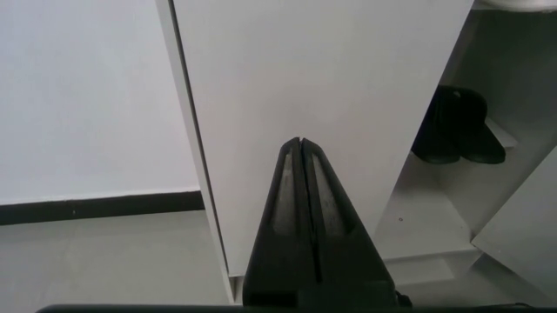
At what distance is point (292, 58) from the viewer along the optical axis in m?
0.222

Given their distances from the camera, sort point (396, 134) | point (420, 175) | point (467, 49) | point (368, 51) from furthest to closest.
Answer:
point (420, 175)
point (467, 49)
point (396, 134)
point (368, 51)

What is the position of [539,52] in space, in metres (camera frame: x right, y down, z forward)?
(0.368, -0.151, 0.399)

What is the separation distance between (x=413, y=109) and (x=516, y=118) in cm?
28.5

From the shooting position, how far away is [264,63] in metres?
0.220

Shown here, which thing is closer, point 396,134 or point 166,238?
point 396,134

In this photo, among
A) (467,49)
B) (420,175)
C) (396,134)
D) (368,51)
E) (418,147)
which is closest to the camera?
(368,51)

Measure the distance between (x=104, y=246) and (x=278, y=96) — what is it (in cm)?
63.4

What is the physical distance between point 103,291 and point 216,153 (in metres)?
0.523

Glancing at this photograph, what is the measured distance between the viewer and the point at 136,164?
625 mm

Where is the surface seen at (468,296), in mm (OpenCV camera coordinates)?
(408, 290, 604)

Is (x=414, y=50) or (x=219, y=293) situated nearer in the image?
(x=414, y=50)

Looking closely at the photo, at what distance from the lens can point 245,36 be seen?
0.204 meters

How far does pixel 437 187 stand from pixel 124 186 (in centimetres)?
71.0

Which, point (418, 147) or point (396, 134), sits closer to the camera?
point (396, 134)

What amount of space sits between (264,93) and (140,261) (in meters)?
0.573

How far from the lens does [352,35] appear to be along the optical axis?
0.217m

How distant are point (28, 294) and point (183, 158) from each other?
419mm

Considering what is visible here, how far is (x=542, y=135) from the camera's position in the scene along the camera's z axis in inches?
15.65

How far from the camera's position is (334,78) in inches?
9.46

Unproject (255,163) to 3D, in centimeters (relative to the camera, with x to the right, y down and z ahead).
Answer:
(-2.2, 0.3, 29.0)

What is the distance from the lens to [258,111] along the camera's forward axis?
0.818ft

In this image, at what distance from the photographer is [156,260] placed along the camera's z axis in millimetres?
640
